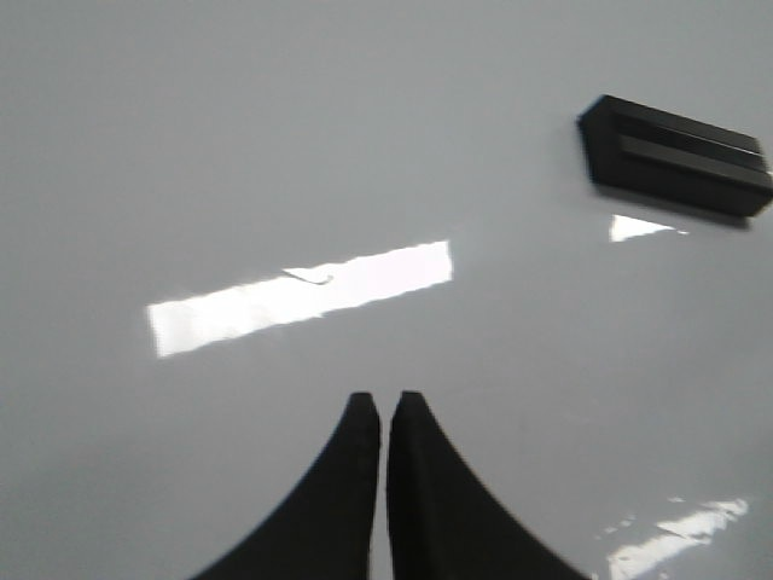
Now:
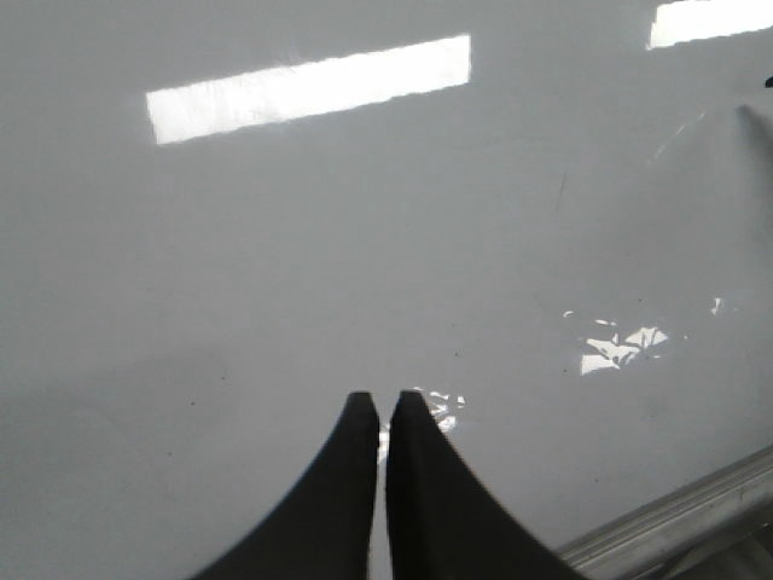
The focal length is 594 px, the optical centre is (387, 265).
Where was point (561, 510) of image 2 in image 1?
out of view
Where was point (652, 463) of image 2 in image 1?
out of view
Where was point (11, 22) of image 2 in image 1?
[39, 339]
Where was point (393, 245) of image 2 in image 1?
hidden
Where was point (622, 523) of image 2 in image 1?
out of view
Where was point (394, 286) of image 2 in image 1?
hidden
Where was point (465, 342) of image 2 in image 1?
out of view
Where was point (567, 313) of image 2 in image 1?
hidden
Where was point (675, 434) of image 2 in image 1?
out of view
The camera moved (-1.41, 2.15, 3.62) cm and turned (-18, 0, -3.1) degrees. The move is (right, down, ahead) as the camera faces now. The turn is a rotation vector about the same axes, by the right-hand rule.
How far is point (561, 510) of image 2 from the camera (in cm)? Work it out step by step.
Match in image 1: out of view, so can't triangulate
Depth ≈ 20.3 cm
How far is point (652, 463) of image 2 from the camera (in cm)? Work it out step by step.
Match in image 1: out of view, so can't triangulate
Depth ≈ 22.0 cm
